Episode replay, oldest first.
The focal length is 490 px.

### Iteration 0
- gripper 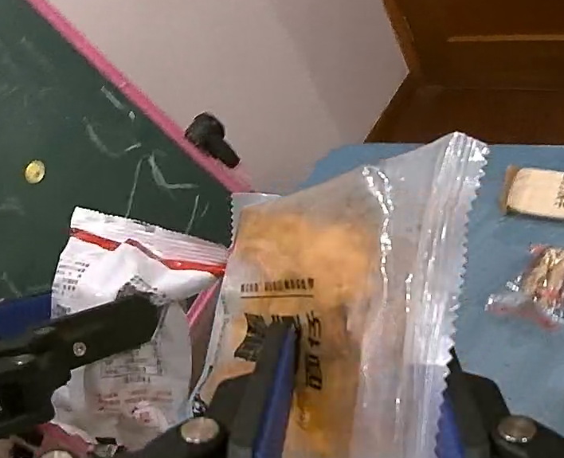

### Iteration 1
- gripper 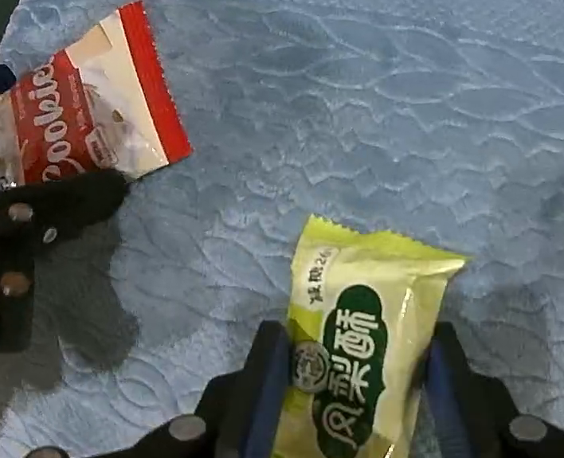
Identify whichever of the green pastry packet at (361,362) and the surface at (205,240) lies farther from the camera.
The surface at (205,240) is deeper.
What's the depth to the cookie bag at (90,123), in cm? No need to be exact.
About 16 centimetres.
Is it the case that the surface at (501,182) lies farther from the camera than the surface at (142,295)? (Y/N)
N
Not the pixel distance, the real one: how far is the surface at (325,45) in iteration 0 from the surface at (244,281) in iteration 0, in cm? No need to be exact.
Looks like 134 centimetres.
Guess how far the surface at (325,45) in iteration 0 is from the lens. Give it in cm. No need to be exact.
Roughly 137 centimetres from the viewpoint.
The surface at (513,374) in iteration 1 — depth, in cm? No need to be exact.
Depth: 11 centimetres.
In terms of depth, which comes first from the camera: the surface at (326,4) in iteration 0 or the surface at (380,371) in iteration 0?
The surface at (380,371) in iteration 0 is the nearer one.
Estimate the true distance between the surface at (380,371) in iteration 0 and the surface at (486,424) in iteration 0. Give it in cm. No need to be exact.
I get 3 centimetres.
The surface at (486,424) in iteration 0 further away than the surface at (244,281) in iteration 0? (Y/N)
N
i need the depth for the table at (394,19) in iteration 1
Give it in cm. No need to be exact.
That's 14 centimetres.
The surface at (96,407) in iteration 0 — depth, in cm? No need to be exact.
It's roughly 18 centimetres from the lens.
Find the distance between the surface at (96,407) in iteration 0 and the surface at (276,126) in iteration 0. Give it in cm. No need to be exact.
About 117 centimetres, straight-line.
